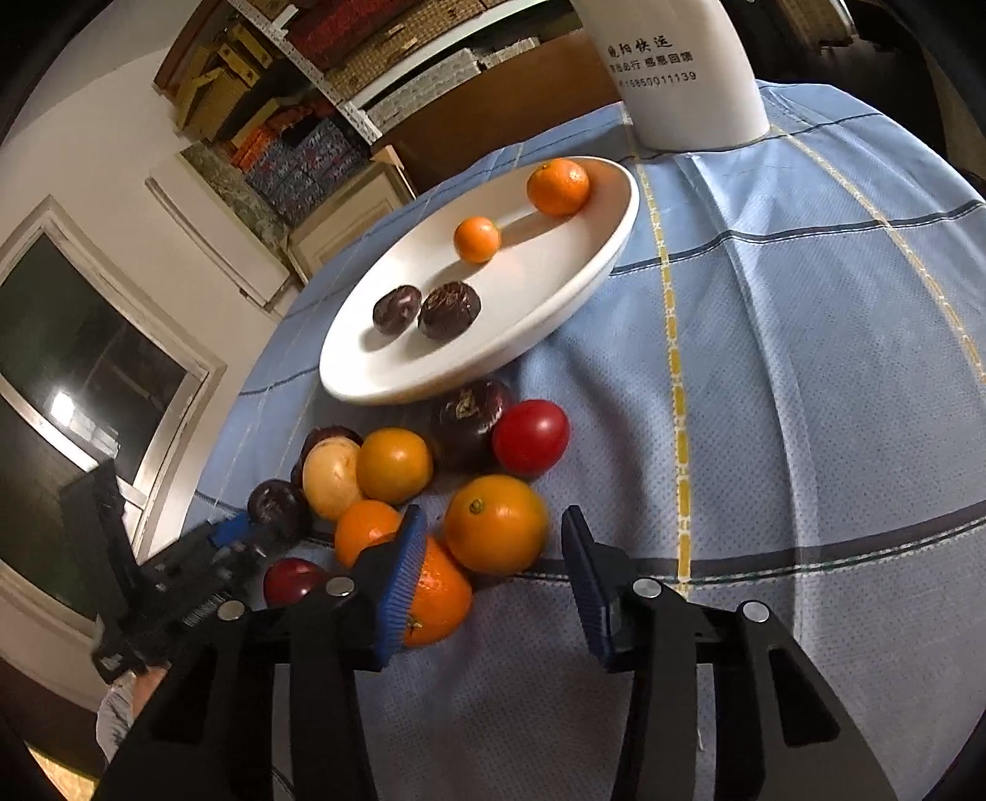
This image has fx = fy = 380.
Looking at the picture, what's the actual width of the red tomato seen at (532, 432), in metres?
0.031 m

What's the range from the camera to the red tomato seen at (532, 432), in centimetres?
14.2 cm

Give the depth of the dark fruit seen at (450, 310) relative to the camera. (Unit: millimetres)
217 mm

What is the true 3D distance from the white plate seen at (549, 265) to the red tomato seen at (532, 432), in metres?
0.133 m

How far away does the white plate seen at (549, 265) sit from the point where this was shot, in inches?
8.9 in

